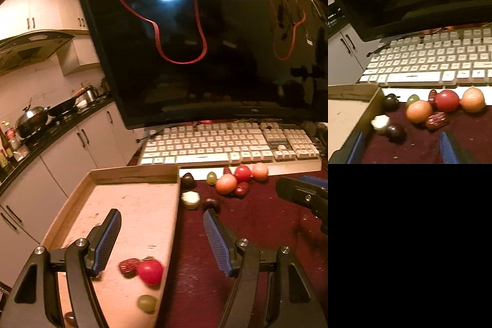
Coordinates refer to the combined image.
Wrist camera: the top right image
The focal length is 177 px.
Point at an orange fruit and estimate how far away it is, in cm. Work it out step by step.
Location: (419, 111)
Opposite edges: (409, 121), (428, 102)
Span in the image = √((428 − 409)² + (121 − 102)²) = 27 px
Real span ≈ 3.5 cm
Distance = focal length × real span / span in the image = 177 × 3.5 / 27 = 22.9 cm
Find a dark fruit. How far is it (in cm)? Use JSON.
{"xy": [395, 133], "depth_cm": 23.0}
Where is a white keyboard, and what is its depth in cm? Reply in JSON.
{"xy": [475, 62], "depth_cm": 25.4}
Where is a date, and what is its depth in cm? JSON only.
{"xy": [437, 121], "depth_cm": 22.1}
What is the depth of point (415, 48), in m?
0.343
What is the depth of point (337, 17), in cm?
128.2
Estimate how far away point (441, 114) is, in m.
0.224
